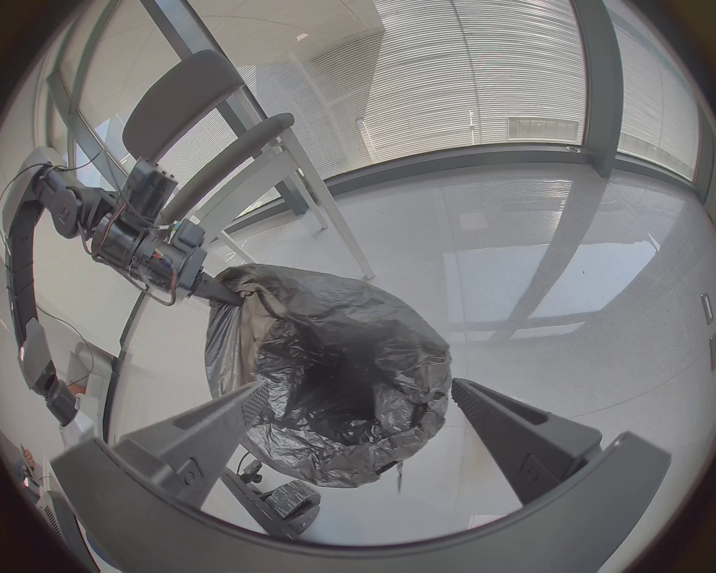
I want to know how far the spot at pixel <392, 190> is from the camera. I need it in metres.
0.763 metres.
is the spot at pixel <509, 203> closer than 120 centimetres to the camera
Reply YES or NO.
YES.
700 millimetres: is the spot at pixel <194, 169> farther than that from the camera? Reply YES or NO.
YES.
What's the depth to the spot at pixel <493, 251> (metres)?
0.443 metres.
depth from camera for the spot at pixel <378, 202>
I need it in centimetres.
75.0 centimetres.
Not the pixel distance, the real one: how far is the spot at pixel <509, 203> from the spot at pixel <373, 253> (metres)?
0.485 metres.
